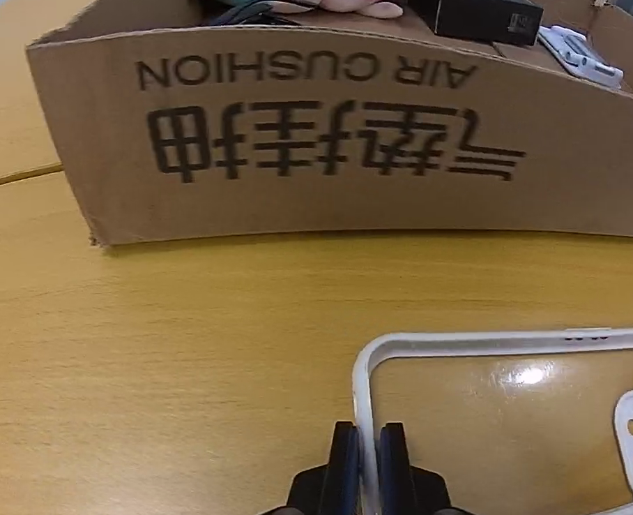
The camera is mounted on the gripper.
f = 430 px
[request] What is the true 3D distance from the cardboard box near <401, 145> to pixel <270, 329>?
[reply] 7.6 cm
